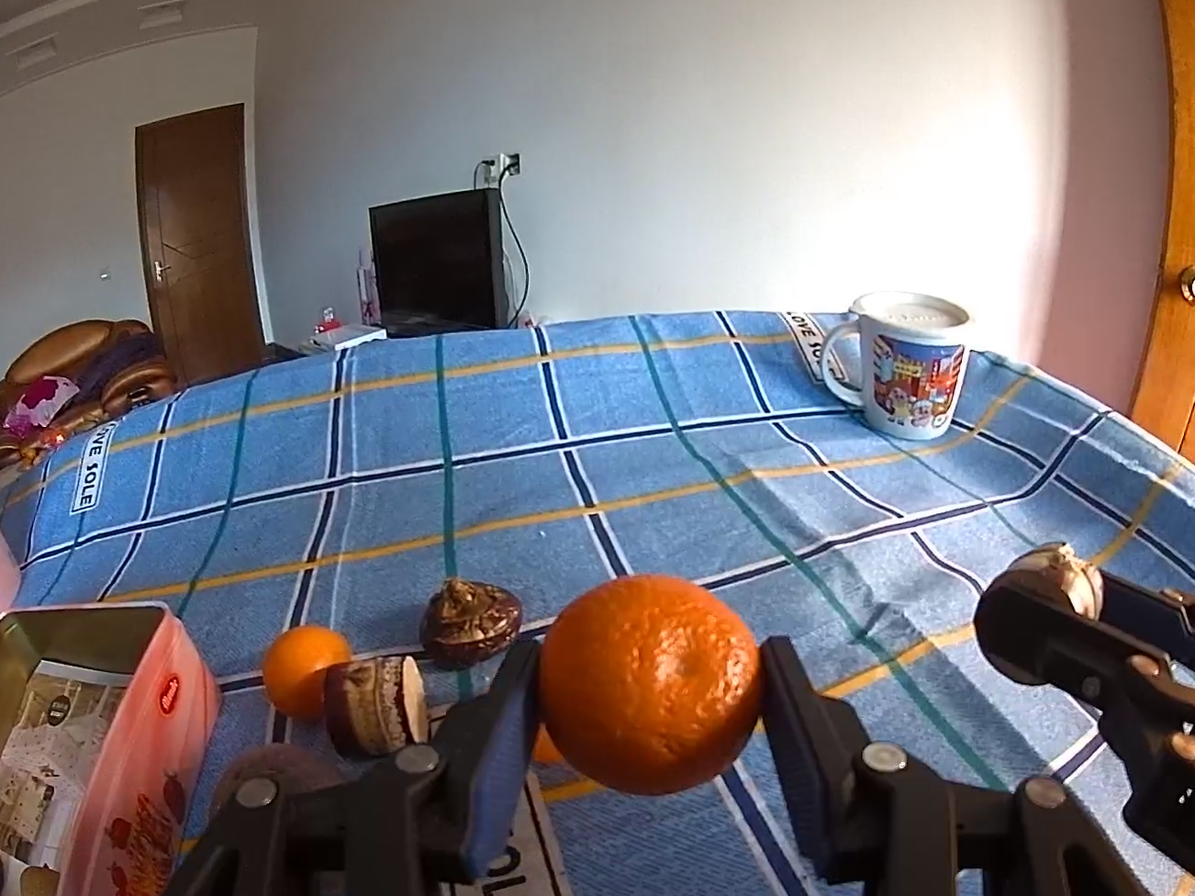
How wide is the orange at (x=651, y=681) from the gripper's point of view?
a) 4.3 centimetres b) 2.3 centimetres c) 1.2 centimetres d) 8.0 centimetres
a
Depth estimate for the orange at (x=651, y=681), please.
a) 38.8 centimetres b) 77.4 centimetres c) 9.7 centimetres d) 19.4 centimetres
c
